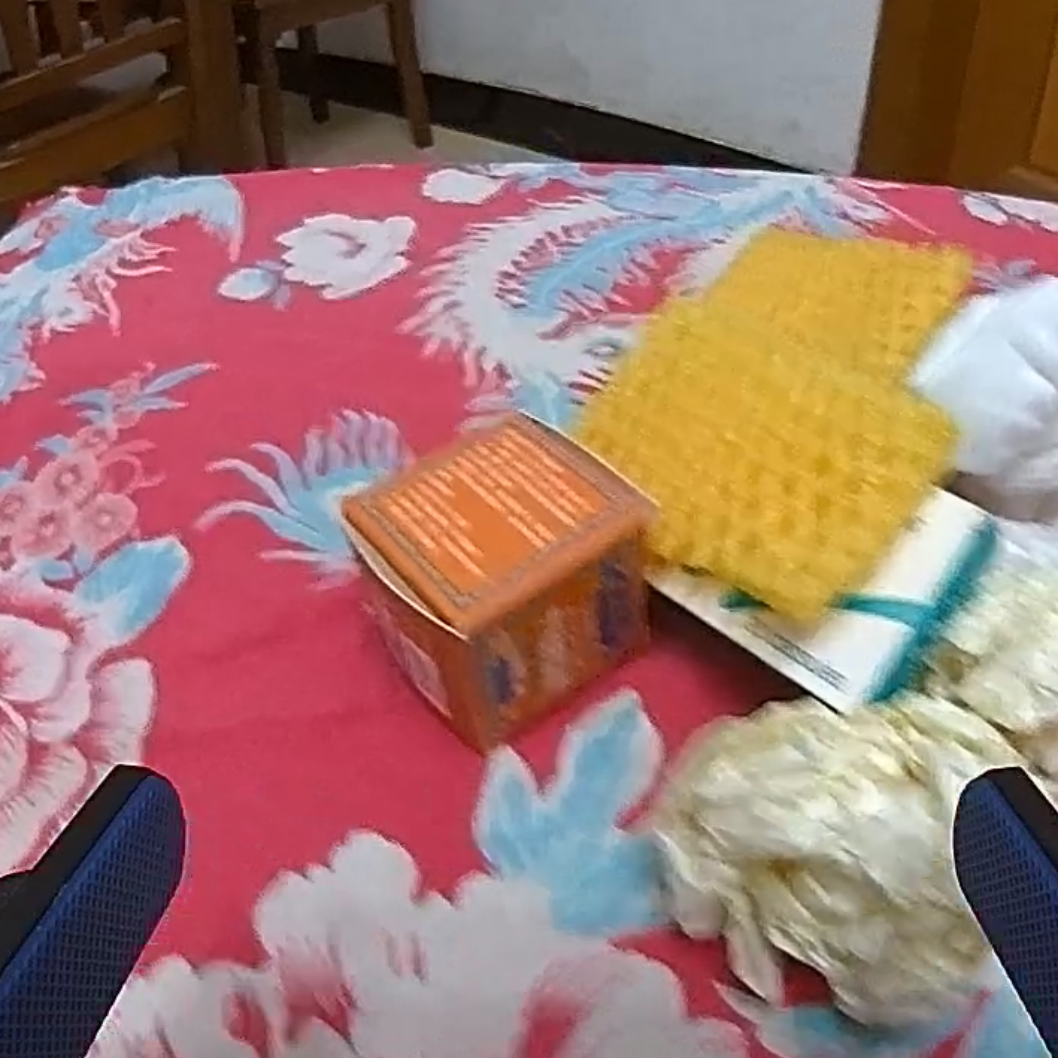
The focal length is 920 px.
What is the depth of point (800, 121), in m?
1.47
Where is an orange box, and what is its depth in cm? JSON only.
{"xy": [499, 569], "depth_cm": 17.4}
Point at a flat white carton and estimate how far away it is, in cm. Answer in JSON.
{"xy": [881, 621], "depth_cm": 17.1}
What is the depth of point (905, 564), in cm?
17.4
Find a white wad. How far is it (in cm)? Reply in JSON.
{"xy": [1021, 393], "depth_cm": 20.8}
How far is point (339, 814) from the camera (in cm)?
18.2
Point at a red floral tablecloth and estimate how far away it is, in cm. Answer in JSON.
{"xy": [5, 621], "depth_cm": 21.2}
